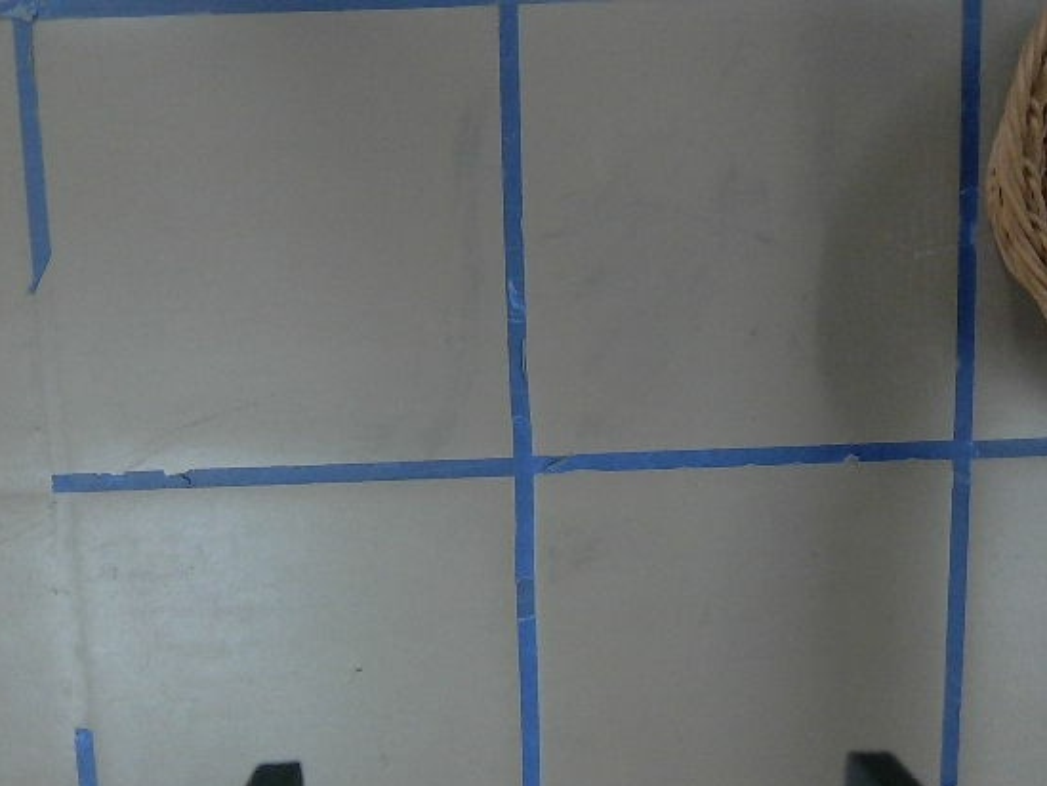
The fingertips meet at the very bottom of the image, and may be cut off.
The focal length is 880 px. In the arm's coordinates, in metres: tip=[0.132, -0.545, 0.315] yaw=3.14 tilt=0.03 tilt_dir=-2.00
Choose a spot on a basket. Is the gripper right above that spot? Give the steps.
Basket: at (1030, 144)
Going straight down, the gripper lands at: (521, 526)
Offset right in the picture ≈ 0.225 m
Offset up in the picture ≈ 0.177 m
Picture right, in the arm's axes = (cos(yaw), sin(yaw)) = (cos(3.14), sin(3.14)) = (-1.000, 0.002)
Picture up, in the arm's axes = (-sin(yaw), cos(yaw)) = (-0.002, -1.000)
Move = offset right · picture right + offset up · picture up = 0.225 · (-1.000, 0.002) + 0.177 · (-0.002, -1.000) = (-0.225, -0.177) m
Goal = tip + move = (0.132, -0.545) + (-0.225, -0.177) = (-0.093, -0.722) m
Length of the move = √((-0.225)² + (-0.177)²) = 0.286 m
Lined up (within 0.02 m)? 0.286 ≥ 0.02, so no
